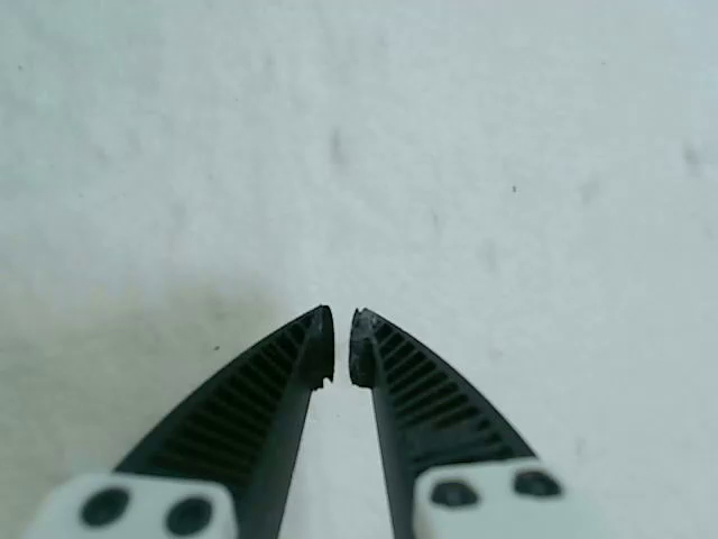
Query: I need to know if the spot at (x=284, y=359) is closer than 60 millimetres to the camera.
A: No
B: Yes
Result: A
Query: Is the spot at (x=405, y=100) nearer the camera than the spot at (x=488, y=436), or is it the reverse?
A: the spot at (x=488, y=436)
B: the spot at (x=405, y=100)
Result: A
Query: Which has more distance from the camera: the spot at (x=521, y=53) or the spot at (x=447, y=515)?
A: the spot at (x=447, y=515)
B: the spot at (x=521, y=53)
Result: B
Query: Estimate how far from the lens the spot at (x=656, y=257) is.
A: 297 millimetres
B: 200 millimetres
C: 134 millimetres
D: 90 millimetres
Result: B
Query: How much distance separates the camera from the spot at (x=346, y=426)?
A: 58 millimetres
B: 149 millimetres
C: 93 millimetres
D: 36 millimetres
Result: B
